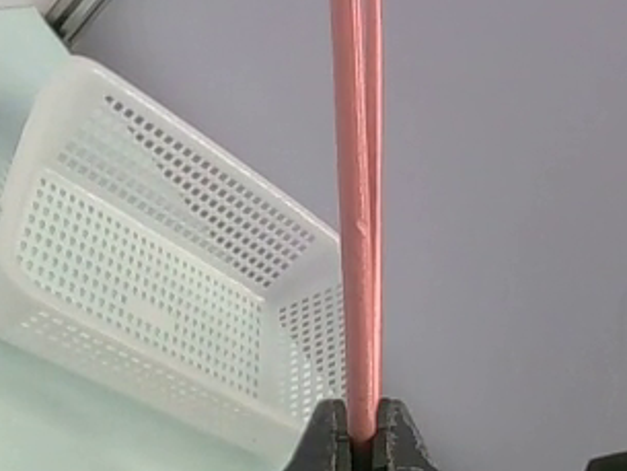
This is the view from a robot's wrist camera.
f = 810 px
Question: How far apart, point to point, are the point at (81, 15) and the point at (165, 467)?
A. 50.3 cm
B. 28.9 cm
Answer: A

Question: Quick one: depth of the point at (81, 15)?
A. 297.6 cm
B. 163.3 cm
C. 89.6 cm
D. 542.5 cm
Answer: C

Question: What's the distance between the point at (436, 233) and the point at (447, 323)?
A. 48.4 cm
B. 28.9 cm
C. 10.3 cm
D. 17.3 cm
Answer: C

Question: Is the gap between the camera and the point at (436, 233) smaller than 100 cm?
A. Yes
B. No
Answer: A

